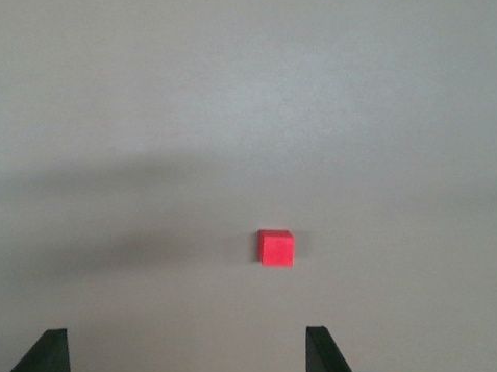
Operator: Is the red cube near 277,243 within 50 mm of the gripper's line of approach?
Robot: no
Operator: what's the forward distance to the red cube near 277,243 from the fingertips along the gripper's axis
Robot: roughly 0.296 m
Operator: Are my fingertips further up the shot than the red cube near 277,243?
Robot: no
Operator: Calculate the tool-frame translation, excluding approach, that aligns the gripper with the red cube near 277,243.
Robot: 0.086 m right / 0.038 m down
